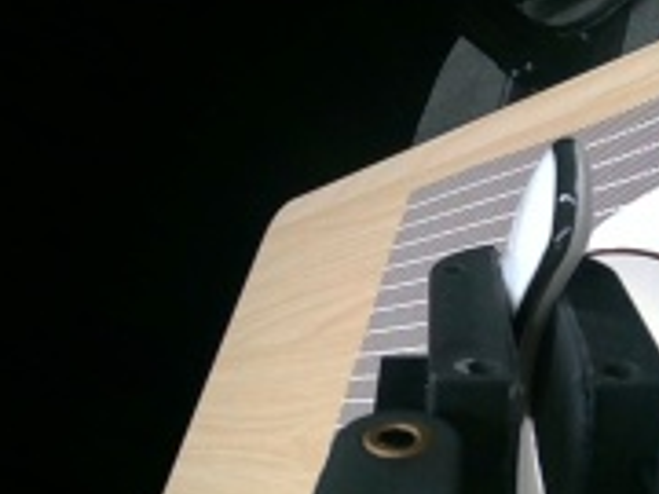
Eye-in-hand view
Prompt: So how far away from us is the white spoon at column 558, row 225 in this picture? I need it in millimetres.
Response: Somewhere near 89 mm.

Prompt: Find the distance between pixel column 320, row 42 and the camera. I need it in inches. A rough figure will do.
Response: 55 in or so.

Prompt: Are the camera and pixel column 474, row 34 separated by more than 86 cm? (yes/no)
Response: yes

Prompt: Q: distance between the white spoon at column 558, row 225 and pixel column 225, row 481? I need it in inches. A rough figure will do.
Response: Roughly 17 in.

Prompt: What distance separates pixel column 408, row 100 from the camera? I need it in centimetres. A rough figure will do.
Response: About 151 cm.

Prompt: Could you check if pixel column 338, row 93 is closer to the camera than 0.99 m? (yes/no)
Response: no

